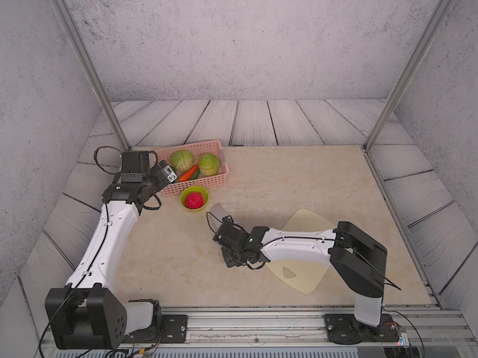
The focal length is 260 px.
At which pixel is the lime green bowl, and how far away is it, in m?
(185, 192), 1.016 m
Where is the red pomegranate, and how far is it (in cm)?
(194, 200), 96.7 cm
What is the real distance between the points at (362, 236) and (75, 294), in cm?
52.4
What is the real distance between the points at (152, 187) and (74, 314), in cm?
31.8
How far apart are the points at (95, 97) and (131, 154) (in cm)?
58.1
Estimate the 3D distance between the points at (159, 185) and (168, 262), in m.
0.315
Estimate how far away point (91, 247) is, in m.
0.456
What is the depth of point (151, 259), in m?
0.887
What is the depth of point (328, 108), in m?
1.113
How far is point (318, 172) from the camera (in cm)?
113.5
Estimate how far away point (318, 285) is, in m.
0.824
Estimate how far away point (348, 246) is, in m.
0.524
